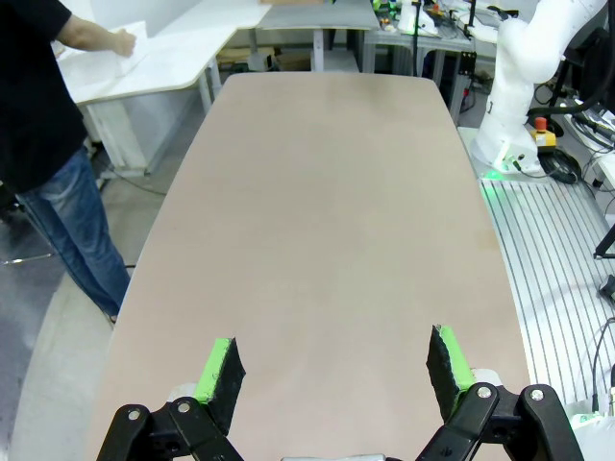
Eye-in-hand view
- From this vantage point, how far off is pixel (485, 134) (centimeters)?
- 84.9 cm
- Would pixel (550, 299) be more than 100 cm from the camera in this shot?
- Nope
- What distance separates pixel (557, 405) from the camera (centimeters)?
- 7.2 cm
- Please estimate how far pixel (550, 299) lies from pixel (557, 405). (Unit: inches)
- 27.9 in
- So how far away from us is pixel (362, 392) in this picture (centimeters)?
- 40.0 cm
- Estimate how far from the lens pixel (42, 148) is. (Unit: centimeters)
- 67.1 cm
